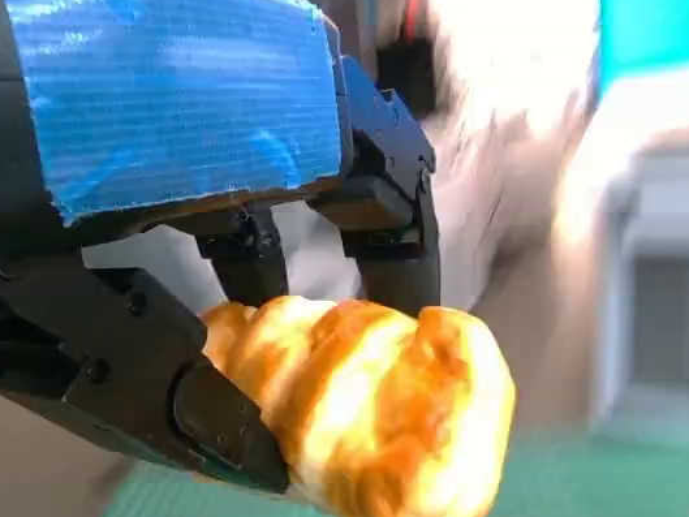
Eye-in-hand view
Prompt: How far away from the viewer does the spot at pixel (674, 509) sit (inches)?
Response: Estimated at 9.6 inches.

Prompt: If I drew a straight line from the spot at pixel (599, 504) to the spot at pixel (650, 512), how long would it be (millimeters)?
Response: Around 22 millimeters.

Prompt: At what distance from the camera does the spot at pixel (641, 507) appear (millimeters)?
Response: Estimated at 247 millimeters.

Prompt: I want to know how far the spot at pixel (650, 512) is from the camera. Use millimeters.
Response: Somewhere near 244 millimeters.

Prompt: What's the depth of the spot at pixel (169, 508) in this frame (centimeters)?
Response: That's 29.1 centimeters.

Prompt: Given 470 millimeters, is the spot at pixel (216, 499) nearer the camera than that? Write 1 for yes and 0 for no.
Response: 1

